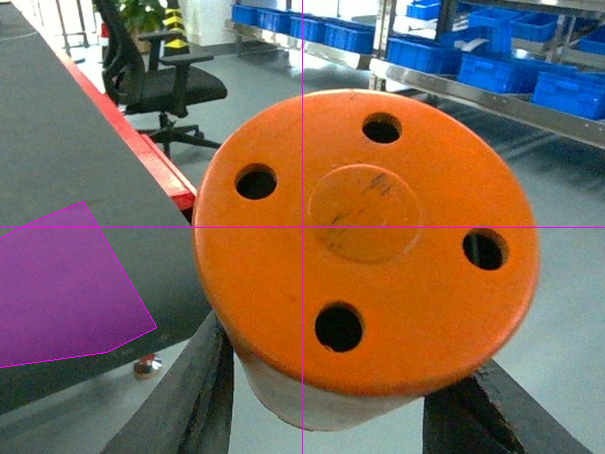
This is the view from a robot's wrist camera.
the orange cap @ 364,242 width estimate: 4.7 cm
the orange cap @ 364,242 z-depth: 6.2 cm
